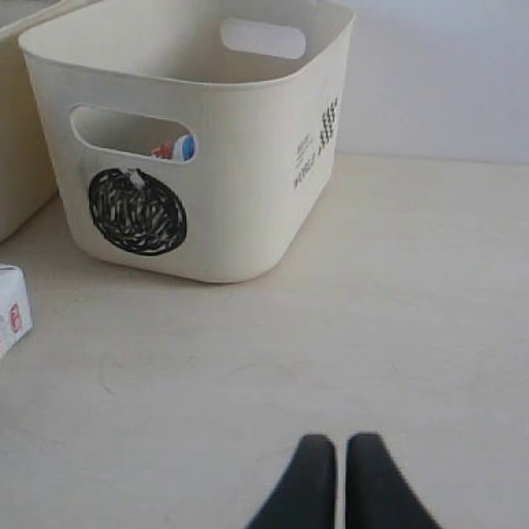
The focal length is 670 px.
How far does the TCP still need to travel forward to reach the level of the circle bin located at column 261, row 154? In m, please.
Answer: Roughly 0.311 m ahead of the tips.
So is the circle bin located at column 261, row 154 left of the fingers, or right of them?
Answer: Going by the photo, left.
